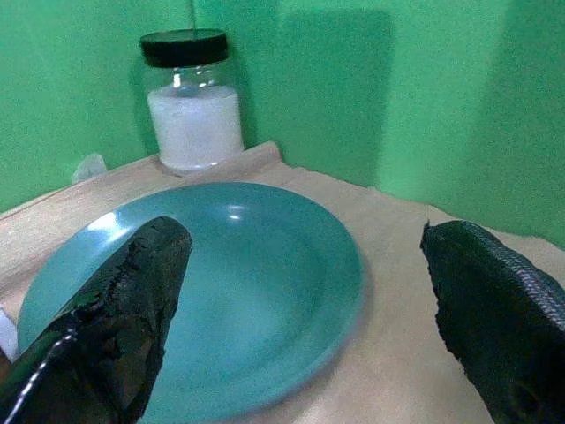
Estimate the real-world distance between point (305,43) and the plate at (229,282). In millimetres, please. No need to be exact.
253 mm

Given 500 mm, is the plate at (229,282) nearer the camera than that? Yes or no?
yes

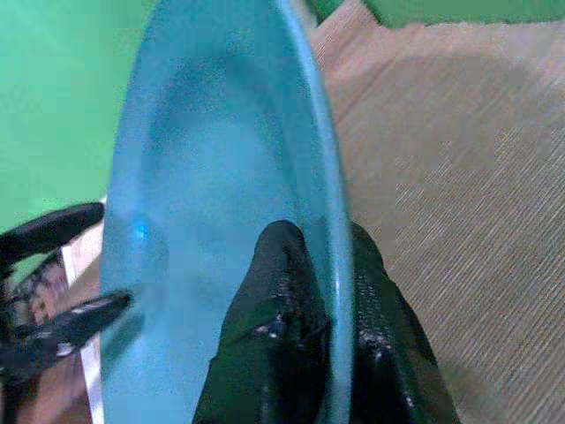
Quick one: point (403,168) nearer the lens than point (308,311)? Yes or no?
no

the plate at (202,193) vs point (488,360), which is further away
the plate at (202,193)

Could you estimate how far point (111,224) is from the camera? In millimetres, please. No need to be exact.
227 mm

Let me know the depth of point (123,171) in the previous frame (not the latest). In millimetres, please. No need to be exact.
437 mm

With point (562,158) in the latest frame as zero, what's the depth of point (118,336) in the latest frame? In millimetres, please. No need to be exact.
62 mm

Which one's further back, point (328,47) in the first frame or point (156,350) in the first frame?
point (328,47) in the first frame

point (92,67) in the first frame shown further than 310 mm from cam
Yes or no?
yes

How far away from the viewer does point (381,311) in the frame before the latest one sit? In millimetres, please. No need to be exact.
236 mm

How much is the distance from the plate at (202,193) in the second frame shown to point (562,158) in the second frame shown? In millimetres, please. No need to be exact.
149 mm

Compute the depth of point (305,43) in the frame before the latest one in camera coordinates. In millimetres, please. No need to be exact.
364 mm

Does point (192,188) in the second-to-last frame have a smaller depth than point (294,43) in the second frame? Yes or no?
no

